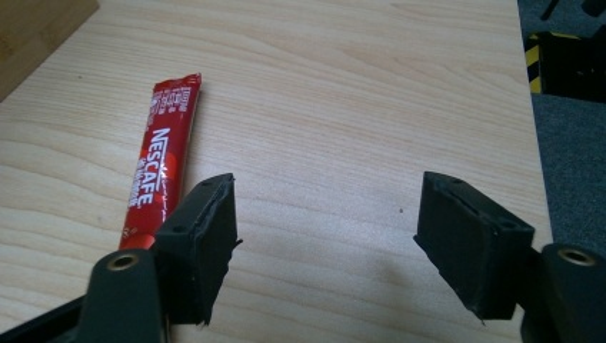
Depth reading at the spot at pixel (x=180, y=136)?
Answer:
~141 millimeters
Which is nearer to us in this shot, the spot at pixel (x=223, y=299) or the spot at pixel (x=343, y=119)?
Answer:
the spot at pixel (x=223, y=299)
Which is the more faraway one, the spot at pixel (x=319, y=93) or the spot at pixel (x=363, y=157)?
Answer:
the spot at pixel (x=319, y=93)
